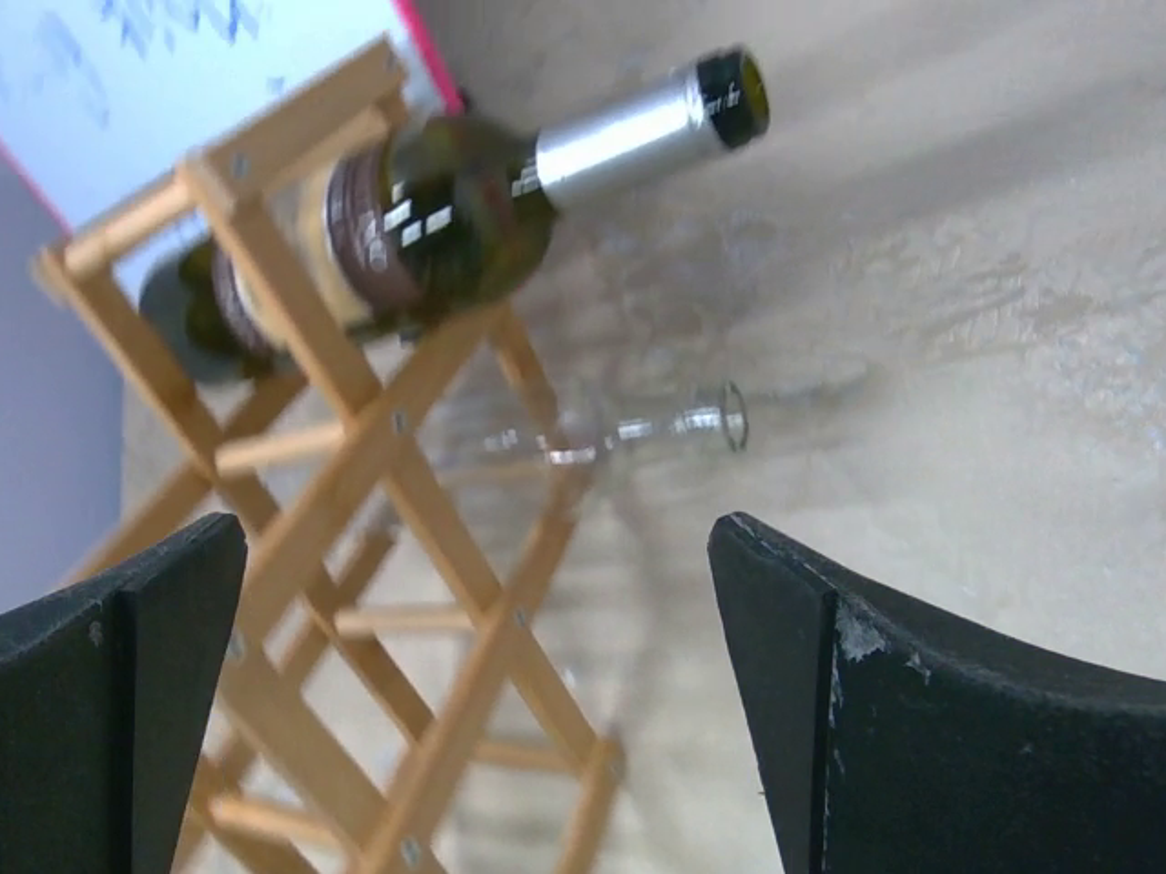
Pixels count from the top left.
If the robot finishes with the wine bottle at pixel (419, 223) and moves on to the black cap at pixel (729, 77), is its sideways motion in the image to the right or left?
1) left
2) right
2
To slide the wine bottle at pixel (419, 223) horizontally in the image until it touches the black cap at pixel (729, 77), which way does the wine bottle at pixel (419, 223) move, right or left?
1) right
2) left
1
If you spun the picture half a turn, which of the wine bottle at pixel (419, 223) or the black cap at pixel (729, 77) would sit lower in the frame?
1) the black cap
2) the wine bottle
1
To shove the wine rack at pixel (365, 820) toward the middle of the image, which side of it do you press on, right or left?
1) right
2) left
2
